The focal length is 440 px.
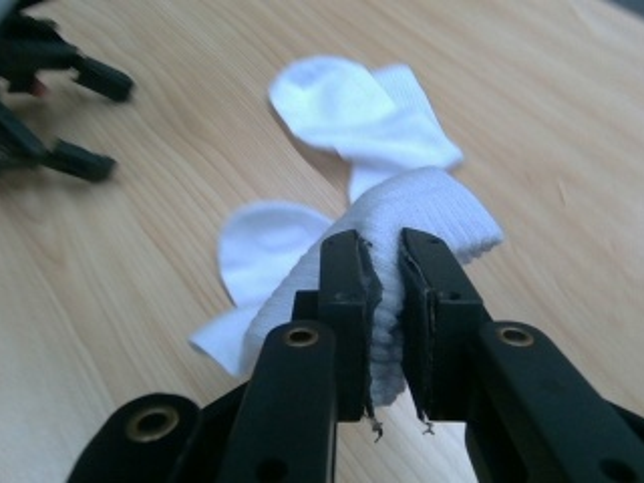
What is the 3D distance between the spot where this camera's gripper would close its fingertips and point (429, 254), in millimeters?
23

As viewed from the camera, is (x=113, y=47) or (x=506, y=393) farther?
(x=113, y=47)

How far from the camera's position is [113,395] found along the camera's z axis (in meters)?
0.249

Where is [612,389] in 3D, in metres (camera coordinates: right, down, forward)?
(0.156, 0.079, 0.226)

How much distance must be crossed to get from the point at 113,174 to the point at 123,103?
74 mm

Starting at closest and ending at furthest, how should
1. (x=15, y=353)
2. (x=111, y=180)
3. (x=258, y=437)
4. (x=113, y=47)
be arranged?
(x=258, y=437) < (x=15, y=353) < (x=111, y=180) < (x=113, y=47)

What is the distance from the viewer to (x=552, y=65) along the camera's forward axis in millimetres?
349

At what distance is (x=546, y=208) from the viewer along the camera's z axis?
28.4cm

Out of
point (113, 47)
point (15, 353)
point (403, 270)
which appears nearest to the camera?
point (403, 270)

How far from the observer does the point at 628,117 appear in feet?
1.038

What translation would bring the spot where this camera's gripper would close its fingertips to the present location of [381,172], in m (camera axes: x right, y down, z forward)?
(0.027, -0.054, 0.185)

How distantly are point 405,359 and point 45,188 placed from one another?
32.9 cm

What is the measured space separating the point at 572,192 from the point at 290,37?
10.51 inches

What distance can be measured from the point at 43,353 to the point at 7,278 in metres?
0.064

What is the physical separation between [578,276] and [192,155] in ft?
0.908

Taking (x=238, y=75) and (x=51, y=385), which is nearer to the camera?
(x=51, y=385)

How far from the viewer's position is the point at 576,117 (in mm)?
320

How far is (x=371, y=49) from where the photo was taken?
1.227ft

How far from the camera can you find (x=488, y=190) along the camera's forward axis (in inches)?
11.62

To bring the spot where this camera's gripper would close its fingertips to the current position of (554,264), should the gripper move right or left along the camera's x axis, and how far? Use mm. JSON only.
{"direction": "right", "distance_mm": 130}

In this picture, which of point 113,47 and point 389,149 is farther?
point 113,47

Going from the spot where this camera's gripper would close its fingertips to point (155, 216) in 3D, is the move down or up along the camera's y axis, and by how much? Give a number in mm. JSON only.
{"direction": "up", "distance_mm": 24}

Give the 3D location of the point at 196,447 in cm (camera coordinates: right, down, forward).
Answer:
(-1.6, 2.6, 5.6)

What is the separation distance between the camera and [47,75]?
0.389 meters

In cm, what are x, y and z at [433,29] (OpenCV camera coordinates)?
(9.9, -18.8, 38.0)

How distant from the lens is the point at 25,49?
304mm

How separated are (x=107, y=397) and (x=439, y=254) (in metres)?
0.229
